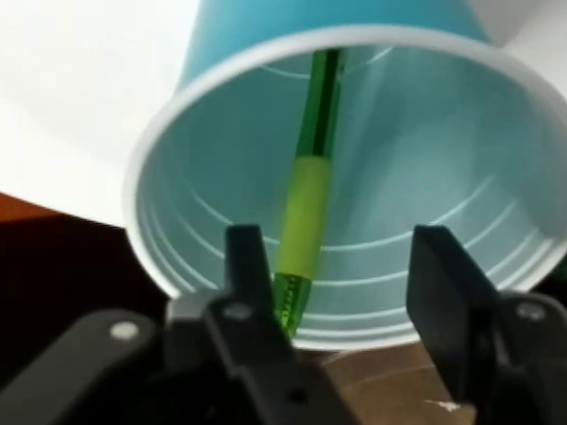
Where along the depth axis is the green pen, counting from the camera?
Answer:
0.20 meters
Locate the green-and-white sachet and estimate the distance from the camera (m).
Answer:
Not in the image
